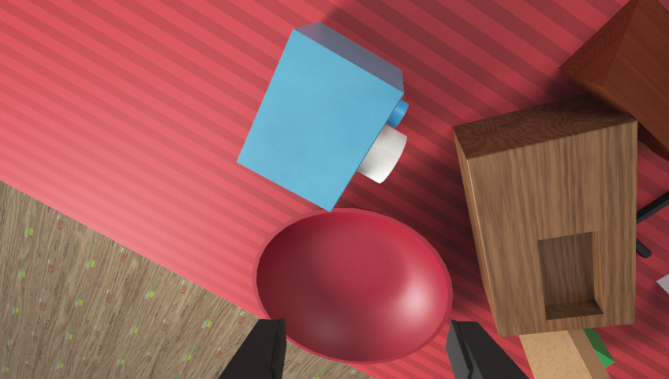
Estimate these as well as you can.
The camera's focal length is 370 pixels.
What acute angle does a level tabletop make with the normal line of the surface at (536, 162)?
90 deg.
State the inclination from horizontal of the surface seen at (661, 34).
46 deg.
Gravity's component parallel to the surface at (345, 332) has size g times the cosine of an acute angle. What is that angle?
45 deg.
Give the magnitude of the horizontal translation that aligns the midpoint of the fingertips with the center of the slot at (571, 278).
11.1 cm.
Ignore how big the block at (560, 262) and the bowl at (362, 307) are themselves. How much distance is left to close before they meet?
2.0 cm.
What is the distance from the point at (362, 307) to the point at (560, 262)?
14.3 cm.
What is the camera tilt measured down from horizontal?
62 deg.
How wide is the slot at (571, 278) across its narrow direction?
2.9 cm.
